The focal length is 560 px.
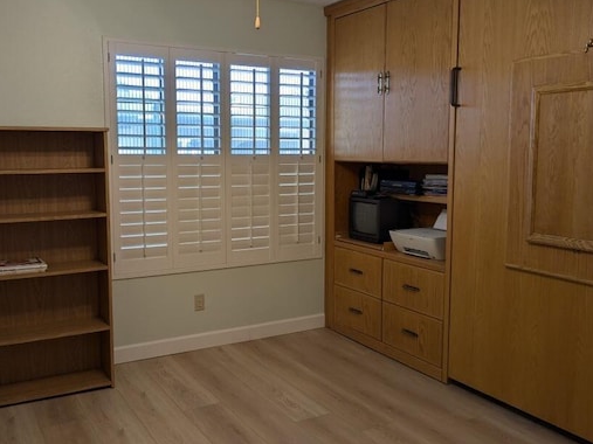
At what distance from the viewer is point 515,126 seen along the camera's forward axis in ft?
9.44

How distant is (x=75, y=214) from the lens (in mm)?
3167

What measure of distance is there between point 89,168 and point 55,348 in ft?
3.76

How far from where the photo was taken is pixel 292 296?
4304 mm

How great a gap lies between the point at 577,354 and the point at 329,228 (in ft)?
6.73

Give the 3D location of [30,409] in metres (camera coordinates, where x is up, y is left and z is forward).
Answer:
(-1.02, 1.44, 3.01)

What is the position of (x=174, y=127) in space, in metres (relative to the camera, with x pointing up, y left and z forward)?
(0.62, 0.80, 3.62)

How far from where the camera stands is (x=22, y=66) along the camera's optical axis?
3.19 metres

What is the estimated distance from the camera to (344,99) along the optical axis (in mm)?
4091

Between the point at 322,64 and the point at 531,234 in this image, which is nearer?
the point at 531,234

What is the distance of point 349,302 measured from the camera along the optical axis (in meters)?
4.19

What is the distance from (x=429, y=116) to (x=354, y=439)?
1904mm

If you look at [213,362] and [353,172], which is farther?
[353,172]

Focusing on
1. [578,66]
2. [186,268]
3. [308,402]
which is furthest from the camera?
[186,268]

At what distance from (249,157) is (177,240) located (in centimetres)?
78

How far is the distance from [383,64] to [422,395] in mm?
2115

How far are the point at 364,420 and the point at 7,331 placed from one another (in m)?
2.08

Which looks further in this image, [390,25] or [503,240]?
[390,25]

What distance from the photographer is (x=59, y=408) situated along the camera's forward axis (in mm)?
3027

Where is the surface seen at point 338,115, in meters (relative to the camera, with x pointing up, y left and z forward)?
(0.80, -0.31, 4.15)

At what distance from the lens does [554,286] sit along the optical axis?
9.08ft

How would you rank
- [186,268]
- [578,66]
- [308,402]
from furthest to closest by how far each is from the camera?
[186,268] > [308,402] > [578,66]

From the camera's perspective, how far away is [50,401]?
122 inches
